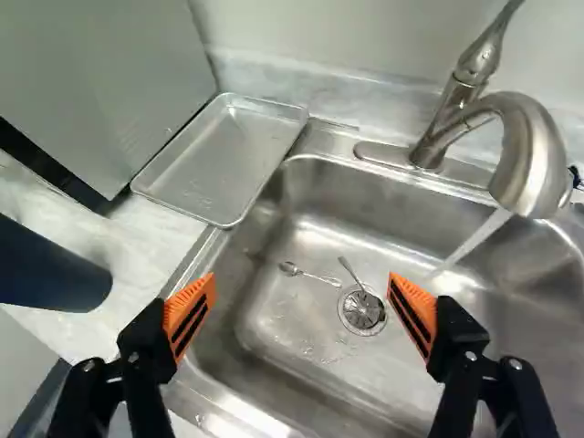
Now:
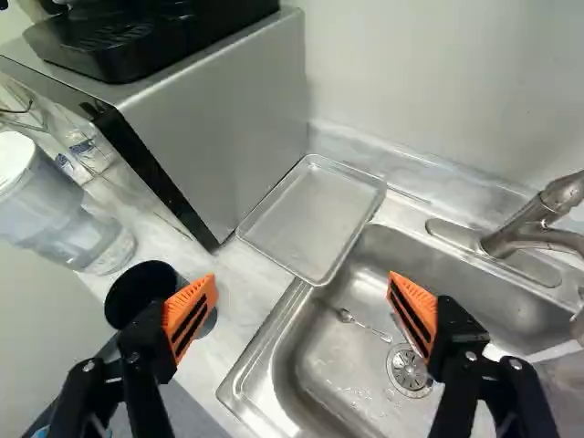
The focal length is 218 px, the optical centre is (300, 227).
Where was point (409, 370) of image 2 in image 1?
[362, 310]
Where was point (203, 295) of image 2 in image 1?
on the gripper
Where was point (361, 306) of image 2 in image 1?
[307, 256]
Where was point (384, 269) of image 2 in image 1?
[328, 215]
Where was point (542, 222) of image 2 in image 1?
[460, 104]
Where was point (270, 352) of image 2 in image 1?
hidden
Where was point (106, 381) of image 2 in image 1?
on the gripper
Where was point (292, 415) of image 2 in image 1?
[206, 373]
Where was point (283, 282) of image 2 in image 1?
[194, 233]
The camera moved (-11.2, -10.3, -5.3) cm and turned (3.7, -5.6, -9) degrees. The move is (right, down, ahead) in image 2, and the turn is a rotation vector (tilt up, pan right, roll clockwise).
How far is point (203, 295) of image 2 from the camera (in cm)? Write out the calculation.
Match in image 1: it moves with the camera, so can't triangulate
Depth ≈ 15.7 cm
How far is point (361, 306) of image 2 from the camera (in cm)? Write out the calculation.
Match in image 1: (307, 256)
Lens distortion: small
Without the rotation = (307, 256) rotated by (-3.7, 5.6, 9) degrees = (323, 273)
Parallax in x = 323 - 361 = -38 px
Pixels from centre = 323 - 300 = 23 px
Depth = (focal length × move right - pixels from centre × move ahead) / parallax = (218 × (-11.2) - 23 × (-5.3)) / (-38) = (-2441.6 - (-121.9)) / (-38) = -2319.7 / (-38) = 61.0 cm
